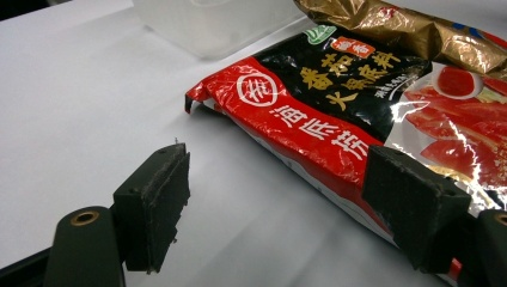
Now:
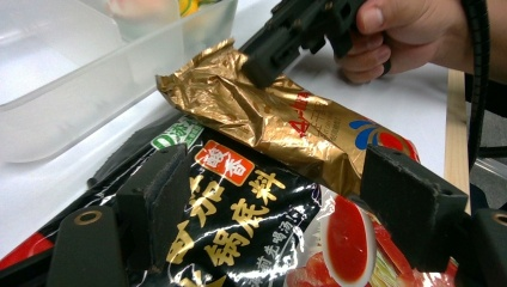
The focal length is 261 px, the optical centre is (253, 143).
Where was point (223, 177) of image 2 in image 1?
[351, 53]
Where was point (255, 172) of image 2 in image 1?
[376, 52]
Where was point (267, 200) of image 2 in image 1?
[386, 67]
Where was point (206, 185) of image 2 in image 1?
[339, 58]
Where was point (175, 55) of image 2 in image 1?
out of view
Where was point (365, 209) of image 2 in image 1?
[473, 71]
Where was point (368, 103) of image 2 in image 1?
hidden
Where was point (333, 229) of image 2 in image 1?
[442, 78]
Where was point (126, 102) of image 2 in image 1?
[274, 30]
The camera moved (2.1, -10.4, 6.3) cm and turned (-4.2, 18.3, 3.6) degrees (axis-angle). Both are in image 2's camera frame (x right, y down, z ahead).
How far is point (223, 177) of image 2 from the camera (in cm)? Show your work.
Match in image 1: (351, 53)
Lens distortion: small
Without the rotation = (351, 53) rotated by (4.2, -18.3, -3.6) degrees = (259, 34)
Parallax in y = 34 - 177 = -143 px
Pixels from centre = 34 - 143 = -109 px
Depth = (focal length × move down - pixels from centre × move ahead) / parallax = (261 × (-10.4) - (-109) × 6.3) / (-143) = (-2714.4 - (-686.7)) / (-143) = -2027.7 / (-143) = 14.2 cm
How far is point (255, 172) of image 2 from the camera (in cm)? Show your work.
Match in image 1: (376, 52)
Lens distortion: small
Without the rotation = (376, 52) rotated by (4.2, -18.3, -3.6) degrees = (281, 34)
Parallax in y = 34 - 172 = -138 px
Pixels from centre = 34 - 143 = -109 px
Depth = (focal length × move down - pixels from centre × move ahead) / parallax = (261 × (-10.4) - (-109) × 6.3) / (-138) = (-2714.4 - (-686.7)) / (-138) = -2027.7 / (-138) = 14.7 cm
